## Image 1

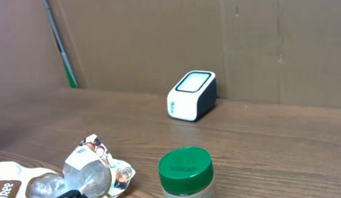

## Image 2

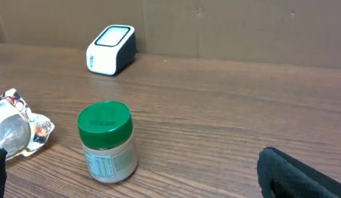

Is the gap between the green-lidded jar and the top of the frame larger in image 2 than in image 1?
No.

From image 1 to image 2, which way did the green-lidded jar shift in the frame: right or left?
Left.

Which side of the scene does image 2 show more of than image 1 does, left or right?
Right.

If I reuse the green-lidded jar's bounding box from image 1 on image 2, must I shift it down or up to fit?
Up.

